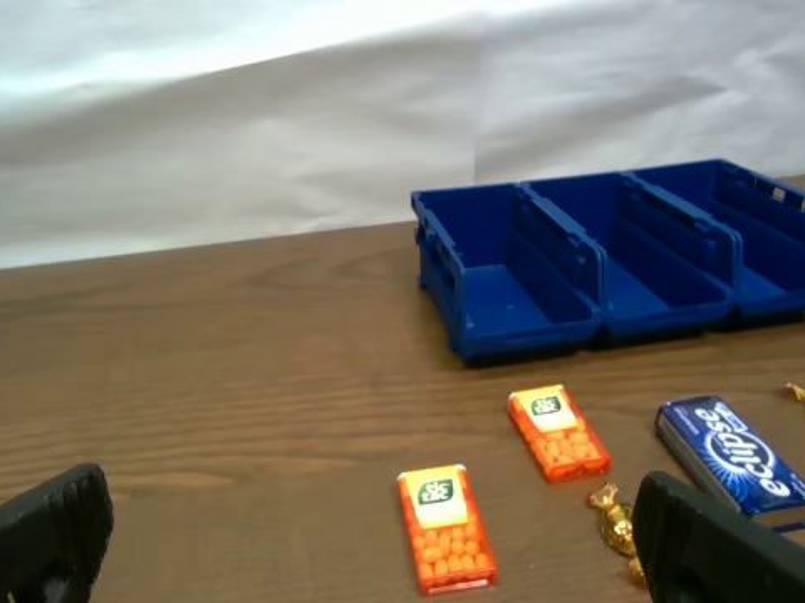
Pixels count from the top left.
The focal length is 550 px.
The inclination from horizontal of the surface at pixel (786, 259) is 89 deg.
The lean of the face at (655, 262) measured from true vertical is 4 deg.
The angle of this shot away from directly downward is 59 deg.
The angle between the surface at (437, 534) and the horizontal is 3 deg.
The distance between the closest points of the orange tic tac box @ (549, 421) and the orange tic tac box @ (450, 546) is 0.045 meters.
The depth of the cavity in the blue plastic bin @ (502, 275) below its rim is 0.080 meters.
